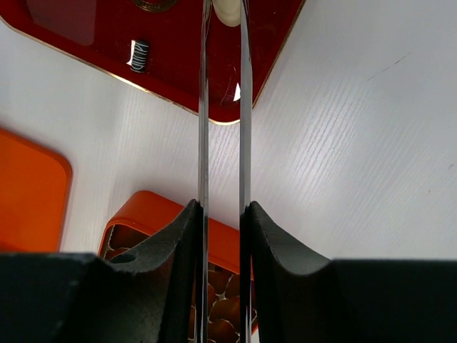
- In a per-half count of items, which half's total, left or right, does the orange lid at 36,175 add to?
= left
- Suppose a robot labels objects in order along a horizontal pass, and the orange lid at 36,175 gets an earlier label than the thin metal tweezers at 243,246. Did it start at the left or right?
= left
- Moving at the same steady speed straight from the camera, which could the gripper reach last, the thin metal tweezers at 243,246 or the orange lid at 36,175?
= the orange lid
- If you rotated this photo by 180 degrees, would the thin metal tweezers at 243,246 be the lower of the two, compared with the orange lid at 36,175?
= no
